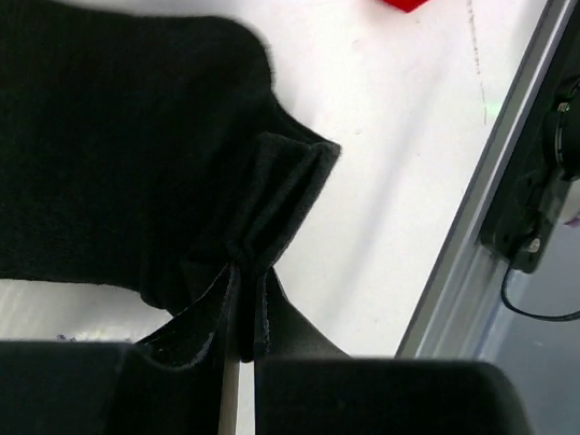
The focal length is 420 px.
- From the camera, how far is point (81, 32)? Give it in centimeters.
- 12.8 cm.
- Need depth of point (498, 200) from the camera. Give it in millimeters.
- 275 mm.
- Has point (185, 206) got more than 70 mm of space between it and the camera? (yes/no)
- Yes.
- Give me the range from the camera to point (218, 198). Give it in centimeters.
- 15.2 cm.
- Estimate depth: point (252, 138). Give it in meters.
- 0.154 m.
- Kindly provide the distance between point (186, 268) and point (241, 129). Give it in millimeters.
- 54 mm.
